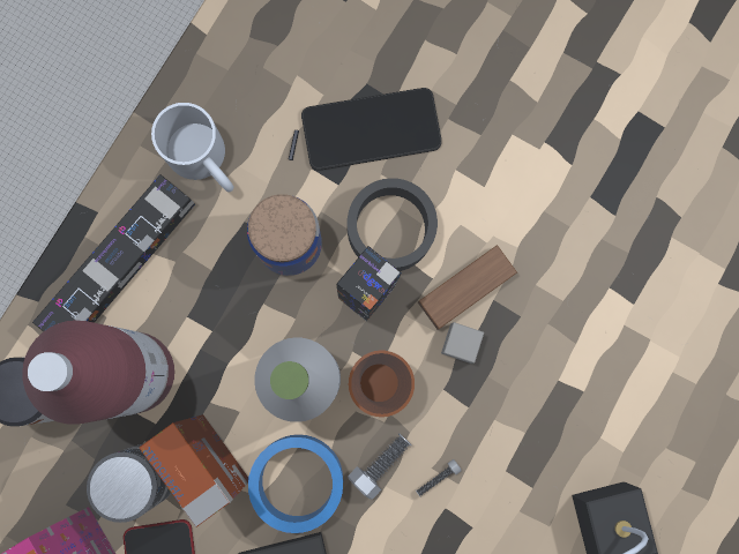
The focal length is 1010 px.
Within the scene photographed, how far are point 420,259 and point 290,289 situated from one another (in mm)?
147

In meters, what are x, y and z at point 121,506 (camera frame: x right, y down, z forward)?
(-0.234, 0.217, 0.959)

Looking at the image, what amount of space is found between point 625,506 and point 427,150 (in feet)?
1.421

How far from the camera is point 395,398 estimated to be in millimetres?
1065

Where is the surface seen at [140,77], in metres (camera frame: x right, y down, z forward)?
(-0.418, -0.364, 1.850)

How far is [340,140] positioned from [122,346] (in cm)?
36.8

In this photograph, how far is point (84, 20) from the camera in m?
1.858

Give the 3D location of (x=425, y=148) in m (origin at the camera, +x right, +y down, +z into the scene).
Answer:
(0.062, -0.143, 1.114)

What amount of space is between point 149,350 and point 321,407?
0.642 feet

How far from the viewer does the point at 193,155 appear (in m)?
1.112

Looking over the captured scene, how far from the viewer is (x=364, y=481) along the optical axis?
1.055m

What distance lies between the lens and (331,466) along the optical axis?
103.9 cm

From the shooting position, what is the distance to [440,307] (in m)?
1.080

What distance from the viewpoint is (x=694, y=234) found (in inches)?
44.04

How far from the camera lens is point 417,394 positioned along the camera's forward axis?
1096 mm

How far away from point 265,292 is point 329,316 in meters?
0.075

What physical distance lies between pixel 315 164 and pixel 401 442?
0.317 meters

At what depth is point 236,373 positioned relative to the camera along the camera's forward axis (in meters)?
1.094
